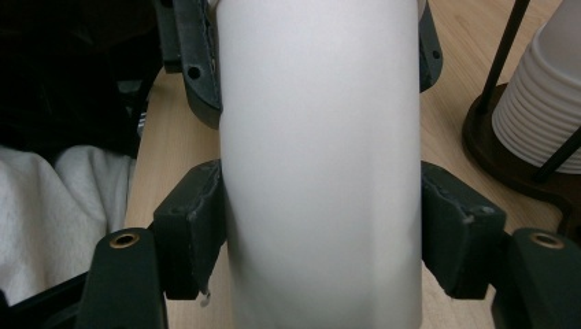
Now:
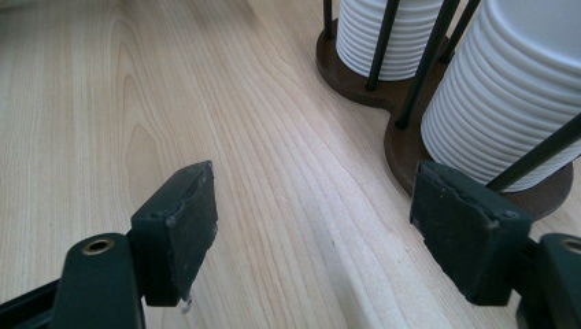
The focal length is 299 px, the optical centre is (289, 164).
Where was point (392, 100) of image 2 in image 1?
[569, 198]
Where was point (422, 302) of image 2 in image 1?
out of view
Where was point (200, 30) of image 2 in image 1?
hidden
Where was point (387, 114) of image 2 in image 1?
[557, 211]
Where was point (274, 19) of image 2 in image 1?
hidden
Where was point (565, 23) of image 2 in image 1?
out of view
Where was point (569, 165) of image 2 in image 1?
out of view
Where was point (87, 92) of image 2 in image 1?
hidden
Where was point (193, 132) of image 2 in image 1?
hidden
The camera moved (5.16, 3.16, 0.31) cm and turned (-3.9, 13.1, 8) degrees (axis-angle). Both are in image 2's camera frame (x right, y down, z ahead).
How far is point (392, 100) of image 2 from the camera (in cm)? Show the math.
Match in image 1: (569, 198)
Lens distortion: small
With the camera's turn undone = (569, 198) rotated by (3.9, -13.1, -8) degrees = (462, 145)
Disparity in x = 462 − 392 = 70 px
Pixels from centre = 462 − 289 = 173 px
Depth = (focal length × move right − pixels from centre × move ahead) / disparity = (299 × 5.16 − 173 × 0.31) / 70 = (1542.84 − 53.63) / 70 = 1489.21 / 70 = 21.3 cm
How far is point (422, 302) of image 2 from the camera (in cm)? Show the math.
Match in image 1: out of view, so can't triangulate
Depth by eye ≈ 15.3 cm
